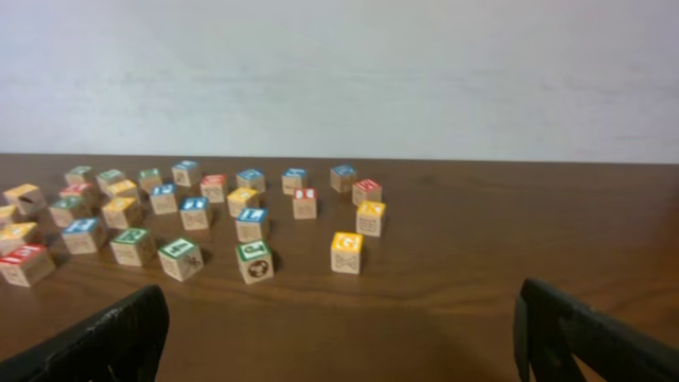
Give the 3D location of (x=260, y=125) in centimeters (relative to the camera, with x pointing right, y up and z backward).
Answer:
(-13.5, 11.4, -61.7)

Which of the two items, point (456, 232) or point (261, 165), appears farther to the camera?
point (261, 165)

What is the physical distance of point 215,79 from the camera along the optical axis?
0.58 meters

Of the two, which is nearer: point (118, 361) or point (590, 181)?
point (118, 361)

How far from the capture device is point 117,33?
0.56m

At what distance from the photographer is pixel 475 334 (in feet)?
0.96

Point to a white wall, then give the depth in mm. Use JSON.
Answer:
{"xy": [340, 64], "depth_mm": 558}

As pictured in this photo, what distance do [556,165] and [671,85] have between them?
19.6 cm

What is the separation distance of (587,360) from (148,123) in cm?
70.6

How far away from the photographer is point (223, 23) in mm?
542

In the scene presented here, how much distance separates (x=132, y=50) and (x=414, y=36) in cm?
46.5

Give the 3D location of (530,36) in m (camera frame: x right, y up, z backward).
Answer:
(0.297, 0.232, -0.519)

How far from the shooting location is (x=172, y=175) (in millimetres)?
582

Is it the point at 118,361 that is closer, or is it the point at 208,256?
the point at 118,361

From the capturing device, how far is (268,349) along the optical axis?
285 mm

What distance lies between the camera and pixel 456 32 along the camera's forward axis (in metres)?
0.52

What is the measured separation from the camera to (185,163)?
54.3cm

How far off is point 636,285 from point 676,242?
121 millimetres
